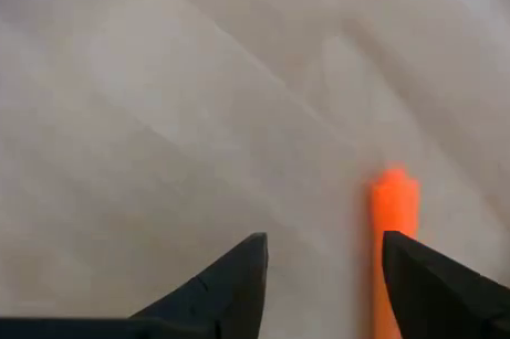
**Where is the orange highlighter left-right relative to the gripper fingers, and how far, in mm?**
right 32

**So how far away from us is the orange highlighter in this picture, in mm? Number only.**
144

